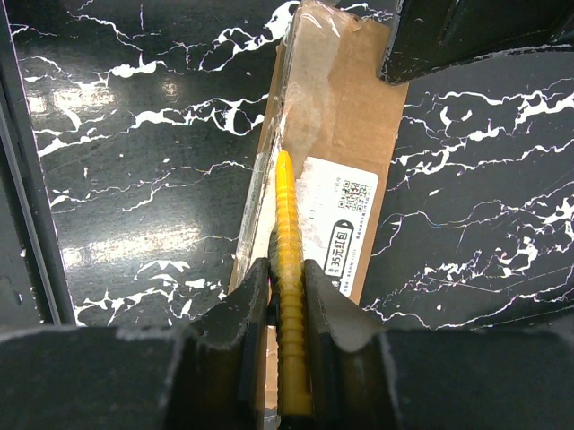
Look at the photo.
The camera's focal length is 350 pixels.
Query: I want to know how far pixel 337,126 is from the camera. Measure in centimeters. Answer in a sentence.
Result: The distance between the lens and pixel 337,126 is 19.4 centimetres.
Query: I want to know how far pixel 89,368 is from the camera. Measure in centimeters. Answer in a sentence.
Result: The distance between the lens and pixel 89,368 is 3.2 centimetres.
Query: I want to know how far pixel 284,228 is from the camera. Measure in centimeters. Answer in a sentence.
Result: The distance between the lens and pixel 284,228 is 13.9 centimetres.
